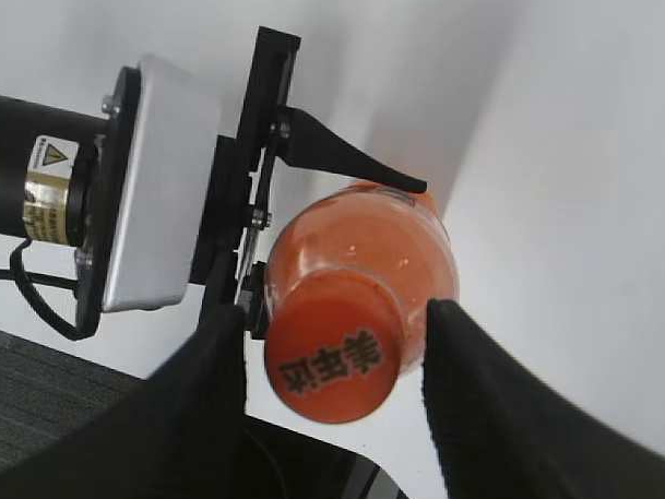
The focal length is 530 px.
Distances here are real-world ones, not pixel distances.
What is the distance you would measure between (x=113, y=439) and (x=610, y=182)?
315mm

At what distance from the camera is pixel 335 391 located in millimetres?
113

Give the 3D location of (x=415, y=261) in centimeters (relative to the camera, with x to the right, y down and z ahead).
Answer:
(2.4, 0.3, 15.2)

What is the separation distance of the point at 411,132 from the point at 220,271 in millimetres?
157

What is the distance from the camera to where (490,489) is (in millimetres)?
78

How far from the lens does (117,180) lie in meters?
0.154

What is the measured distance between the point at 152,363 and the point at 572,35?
1.143 ft

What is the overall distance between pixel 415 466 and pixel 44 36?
1.265ft

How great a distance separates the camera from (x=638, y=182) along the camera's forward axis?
31.1cm

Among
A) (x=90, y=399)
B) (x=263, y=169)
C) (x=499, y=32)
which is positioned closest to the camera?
(x=263, y=169)

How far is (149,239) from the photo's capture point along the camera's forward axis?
0.158 meters

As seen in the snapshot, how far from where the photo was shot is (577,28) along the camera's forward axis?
0.990ft

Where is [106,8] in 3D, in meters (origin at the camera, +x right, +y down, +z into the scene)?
(-0.148, -0.159, 0.352)

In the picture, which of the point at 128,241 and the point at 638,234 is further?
the point at 638,234

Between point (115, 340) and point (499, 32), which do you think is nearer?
point (499, 32)

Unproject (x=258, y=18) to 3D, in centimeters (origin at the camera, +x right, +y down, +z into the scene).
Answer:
(-4.7, -14.6, 33.5)

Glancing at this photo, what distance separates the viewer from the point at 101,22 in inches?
13.98

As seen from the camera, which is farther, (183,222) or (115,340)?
(115,340)

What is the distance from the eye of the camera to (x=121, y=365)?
399mm

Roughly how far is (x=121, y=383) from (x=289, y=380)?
1.221 m

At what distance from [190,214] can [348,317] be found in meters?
0.073

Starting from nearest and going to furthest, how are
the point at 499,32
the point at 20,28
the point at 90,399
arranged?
the point at 499,32, the point at 20,28, the point at 90,399

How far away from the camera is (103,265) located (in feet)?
0.522
